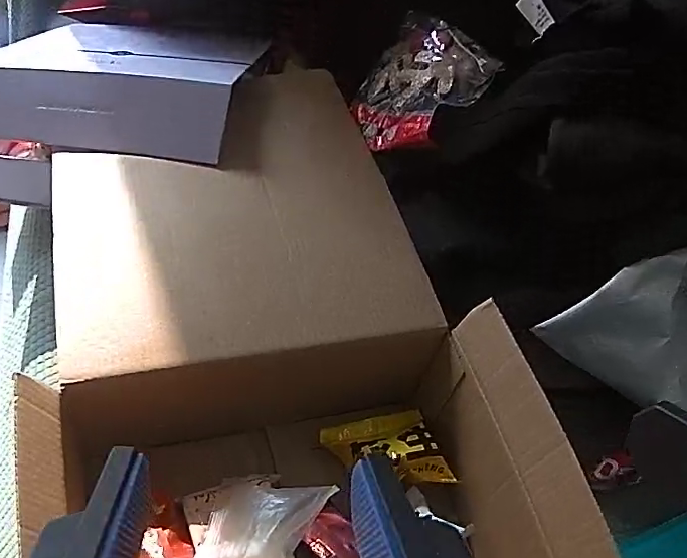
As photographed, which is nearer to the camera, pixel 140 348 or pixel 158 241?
pixel 140 348

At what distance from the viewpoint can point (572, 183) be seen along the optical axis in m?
0.339

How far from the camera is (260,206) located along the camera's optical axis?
0.389m

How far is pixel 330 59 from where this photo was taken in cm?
51.9

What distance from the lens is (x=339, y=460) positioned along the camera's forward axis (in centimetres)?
38.5

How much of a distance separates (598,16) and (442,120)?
0.434 ft

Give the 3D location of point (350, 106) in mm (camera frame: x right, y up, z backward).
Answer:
(8, 138, -481)

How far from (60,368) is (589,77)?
331 mm

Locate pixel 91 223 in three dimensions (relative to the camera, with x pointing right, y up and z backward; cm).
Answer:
(-15.5, 3.6, -35.8)

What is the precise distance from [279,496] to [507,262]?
214 millimetres

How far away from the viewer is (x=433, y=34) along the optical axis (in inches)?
16.91

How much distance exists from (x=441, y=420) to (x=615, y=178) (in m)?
0.186

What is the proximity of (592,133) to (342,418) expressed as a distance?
0.794 ft

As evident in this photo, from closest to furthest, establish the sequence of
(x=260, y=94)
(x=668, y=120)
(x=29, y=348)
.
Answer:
(x=668, y=120), (x=29, y=348), (x=260, y=94)

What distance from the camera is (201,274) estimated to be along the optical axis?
1.152 ft

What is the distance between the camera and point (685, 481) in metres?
0.118

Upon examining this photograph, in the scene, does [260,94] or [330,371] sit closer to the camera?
[330,371]

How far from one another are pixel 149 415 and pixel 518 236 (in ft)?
0.862

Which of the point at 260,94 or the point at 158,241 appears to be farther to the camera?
the point at 260,94

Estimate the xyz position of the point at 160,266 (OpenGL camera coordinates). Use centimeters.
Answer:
(-10.6, 0.7, -34.8)

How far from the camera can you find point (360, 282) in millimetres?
374

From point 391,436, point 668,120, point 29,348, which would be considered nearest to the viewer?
point 668,120

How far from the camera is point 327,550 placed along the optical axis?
0.325m
